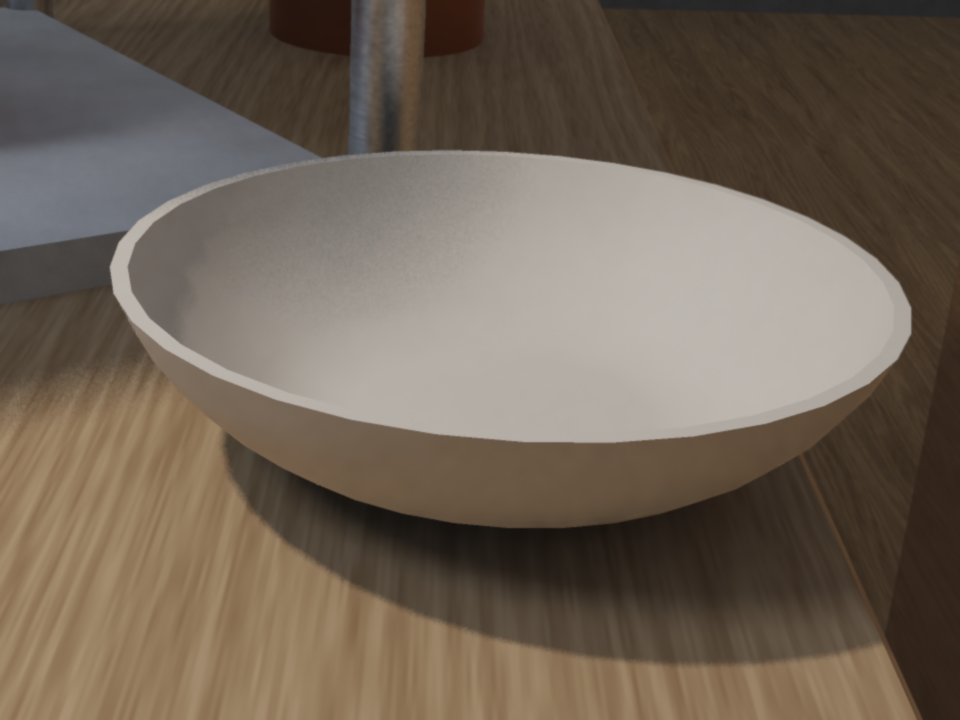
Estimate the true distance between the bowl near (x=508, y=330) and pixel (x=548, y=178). 3.9 cm
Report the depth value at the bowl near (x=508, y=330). 33.3 cm
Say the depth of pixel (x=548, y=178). 34.6 cm
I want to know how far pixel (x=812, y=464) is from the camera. 160.4 cm
